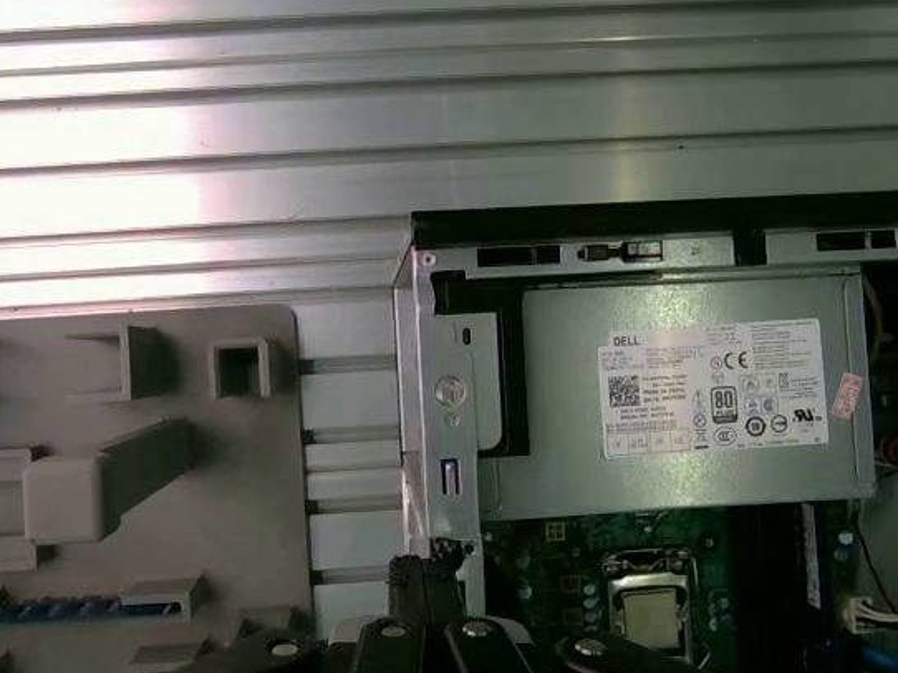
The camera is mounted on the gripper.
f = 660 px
(1) Looking at the picture, what's the actual width of the label at x=741, y=385?
Solution: about 41 mm
(2) Longest side of the label at x=741, y=385 — how long?
Solution: about 77 mm
